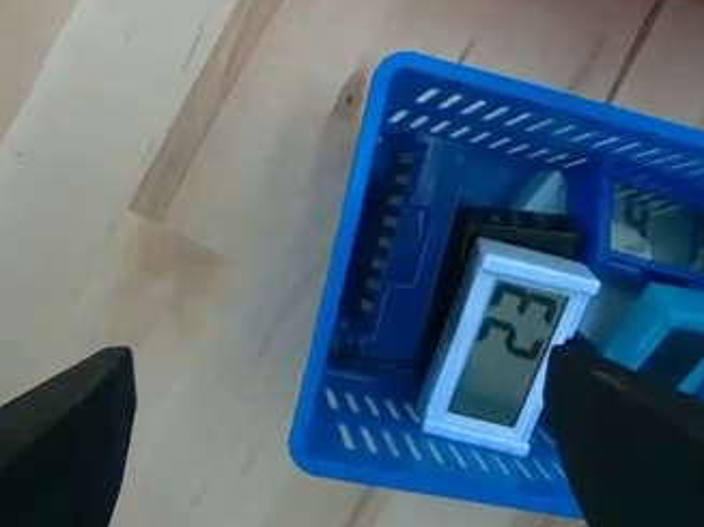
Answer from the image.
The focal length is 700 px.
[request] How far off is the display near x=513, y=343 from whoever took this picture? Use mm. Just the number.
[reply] 217
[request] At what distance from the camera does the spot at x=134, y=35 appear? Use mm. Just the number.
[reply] 218
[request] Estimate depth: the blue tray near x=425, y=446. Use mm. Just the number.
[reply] 214
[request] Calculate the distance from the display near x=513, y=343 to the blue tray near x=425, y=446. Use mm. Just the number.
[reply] 41
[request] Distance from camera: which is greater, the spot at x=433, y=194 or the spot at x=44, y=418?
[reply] spot at x=433, y=194
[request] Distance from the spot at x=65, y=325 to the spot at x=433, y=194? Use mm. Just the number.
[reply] 126
